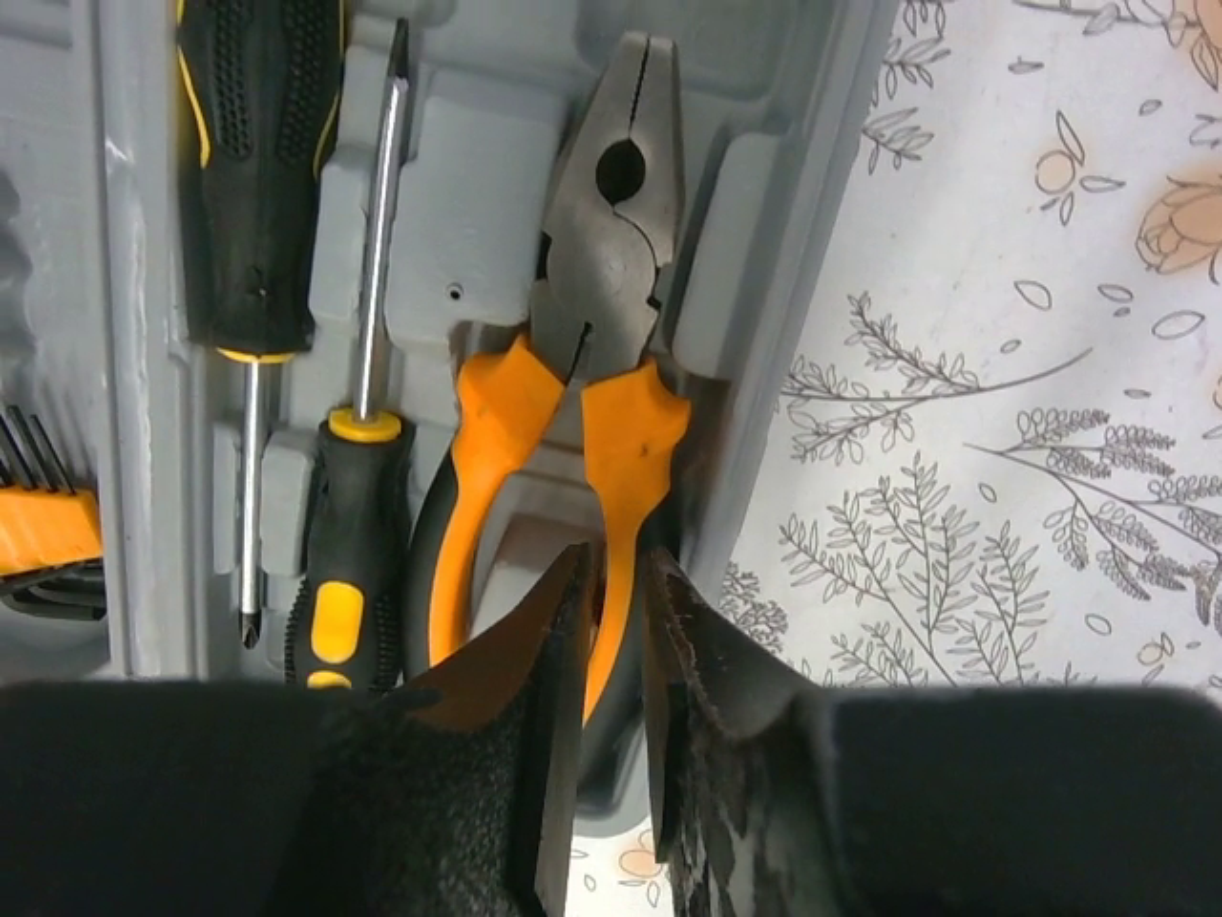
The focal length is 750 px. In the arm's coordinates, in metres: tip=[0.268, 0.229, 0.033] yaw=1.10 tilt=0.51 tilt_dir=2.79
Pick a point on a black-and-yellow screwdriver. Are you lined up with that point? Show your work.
Black-and-yellow screwdriver: pixel (260, 62)
Spot straight below the gripper: (615, 554)
Offset right in the image ≈ -0.057 m
Offset up in the image ≈ 0.090 m
Image right, in the arm's axes = (cos(yaw), sin(yaw)) = (cos(1.10), sin(1.10)) = (0.454, 0.891)
Image up, in the arm's axes = (-sin(yaw), cos(yaw)) = (-0.891, 0.454)
Move = offset right × image right + offset up × image up = -0.057 × (0.454, 0.891) + 0.090 × (-0.891, 0.454) = (-0.106, -0.010) m
Target = tip + move = (0.268, 0.229) + (-0.106, -0.010) = (0.162, 0.219) m
Distance to move = √((-0.106)² + (-0.010)²) = 0.106 m
Lined up (within 0.02 m)? 0.106 ≥ 0.02, so no
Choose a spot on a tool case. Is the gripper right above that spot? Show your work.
Tool case: pixel (138, 405)
Spot straight below the gripper: (615, 554)
Offset right in the image ≈ -0.096 m
Offset up in the image ≈ 0.030 m
Image right, in the arm's axes = (cos(yaw), sin(yaw)) = (cos(1.10), sin(1.10)) = (0.454, 0.891)
Image up, in the arm's axes = (-sin(yaw), cos(yaw)) = (-0.891, 0.454)
Move = offset right × image right + offset up × image up = -0.096 × (0.454, 0.891) + 0.030 × (-0.891, 0.454) = (-0.070, -0.072) m
Target = tip + move = (0.268, 0.229) + (-0.070, -0.072) = (0.198, 0.157) m
Distance to move = √((-0.070)² + (-0.072)²) = 0.100 m
Lined up (within 0.02 m)? 0.100 ≥ 0.02, so no
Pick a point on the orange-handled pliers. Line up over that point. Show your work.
Orange-handled pliers: pixel (613, 214)
Spot straight below the gripper: (615, 554)
Offset right in the image ≈ 0.000 m
Offset up in the image ≈ 0.065 m
Image right, in the arm's axes = (cos(yaw), sin(yaw)) = (cos(1.10), sin(1.10)) = (0.454, 0.891)
Image up, in the arm's axes = (-sin(yaw), cos(yaw)) = (-0.891, 0.454)
Move = offset right × image right + offset up × image up = 0.000 × (0.454, 0.891) + 0.065 × (-0.891, 0.454) = (-0.058, 0.030) m
Target = tip + move = (0.268, 0.229) + (-0.058, 0.030) = (0.210, 0.259) m
Distance to move = √((-0.058)² + 0.030²) = 0.065 m
Lined up before the move (within 0.02 m)? 0.065 ≥ 0.02, so no
